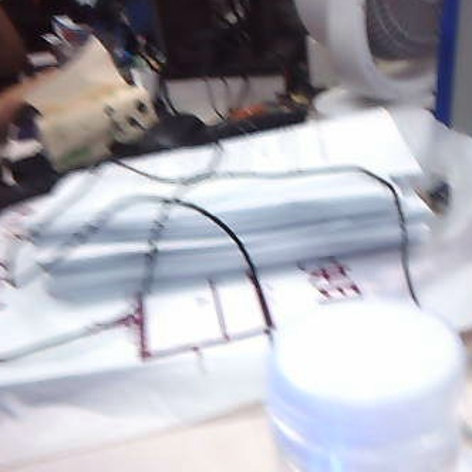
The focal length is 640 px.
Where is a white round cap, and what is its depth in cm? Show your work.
Position in the image: (364, 376)
Endpoints: (267, 395), (461, 395)
Apparent size = 461 - 267 = 194 px
Physical size: about 3.7 cm
Distance from the camera = focal length * physical size / apparent size = 640 * 3.7 / 194 = 12.2 cm
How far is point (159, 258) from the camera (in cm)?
49.6
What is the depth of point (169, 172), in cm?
58.7
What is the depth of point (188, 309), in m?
0.479
